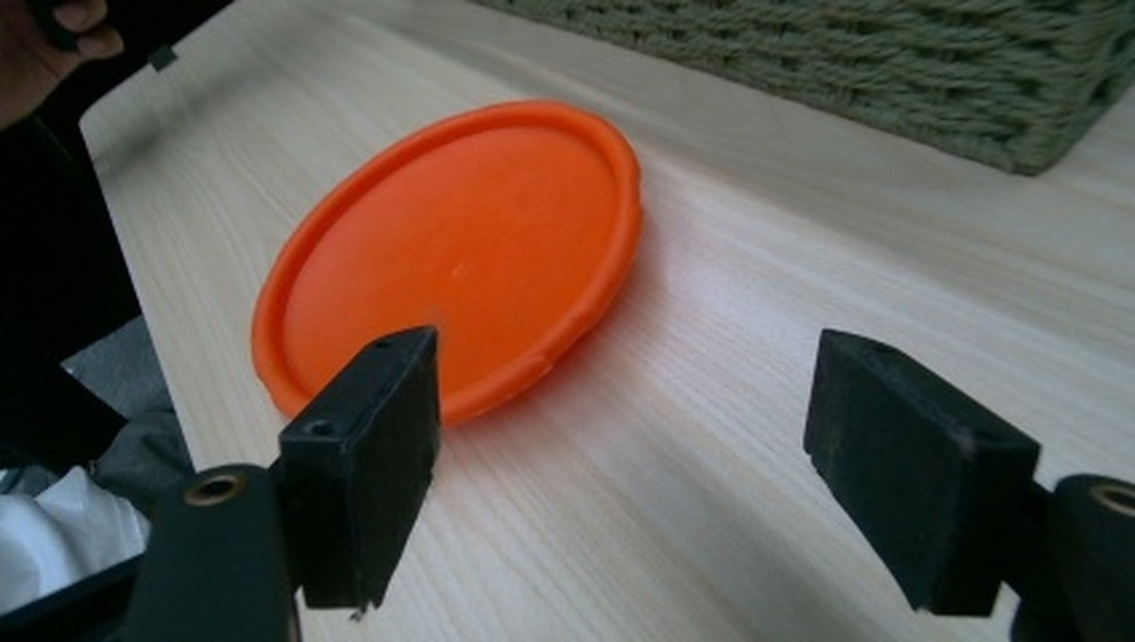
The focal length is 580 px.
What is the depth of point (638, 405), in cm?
16.8
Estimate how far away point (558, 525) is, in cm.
15.7
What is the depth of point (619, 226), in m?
0.182
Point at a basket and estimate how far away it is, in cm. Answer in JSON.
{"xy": [983, 76], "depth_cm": 15.4}
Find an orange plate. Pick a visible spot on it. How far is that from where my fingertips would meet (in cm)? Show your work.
Where the fingertips would meet: pixel (612, 354), depth ≈ 11.2 cm
Orange plate: pixel (469, 239), depth ≈ 22.2 cm
Forward = object depth − fingertip depth = 22.2 − 11.2 = 11.0 cm
Right of the fingertips ≈ -4.6 cm
Down from the fingertips ≈ -3.7 cm
Distance = √(forward² + right² + down²) = √(11.0² + (-4.6)² + (-3.7)²) = 12.5 cm
